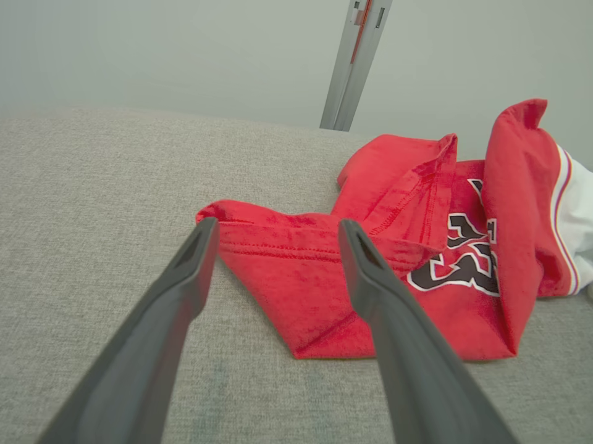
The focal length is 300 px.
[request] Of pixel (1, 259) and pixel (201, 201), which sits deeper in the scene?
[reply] pixel (201, 201)
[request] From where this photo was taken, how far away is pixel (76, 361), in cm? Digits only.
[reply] 13.6
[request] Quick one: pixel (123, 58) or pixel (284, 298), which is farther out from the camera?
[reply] pixel (123, 58)
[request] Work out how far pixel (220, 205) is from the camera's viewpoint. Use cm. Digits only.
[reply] 18.2
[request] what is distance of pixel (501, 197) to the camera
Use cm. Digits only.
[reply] 22.8
